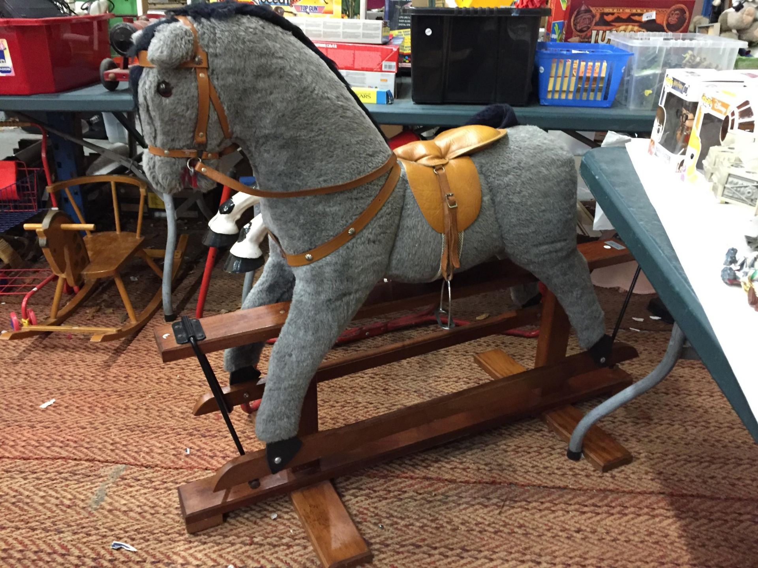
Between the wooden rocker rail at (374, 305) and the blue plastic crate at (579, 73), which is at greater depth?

blue plastic crate

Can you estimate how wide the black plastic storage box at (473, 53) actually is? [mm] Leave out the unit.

361

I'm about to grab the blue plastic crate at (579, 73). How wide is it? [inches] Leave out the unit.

10.0

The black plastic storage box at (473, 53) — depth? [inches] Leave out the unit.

88.1

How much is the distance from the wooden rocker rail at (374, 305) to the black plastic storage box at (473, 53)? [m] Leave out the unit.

0.828

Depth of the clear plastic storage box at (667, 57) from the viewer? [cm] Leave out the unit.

231.7

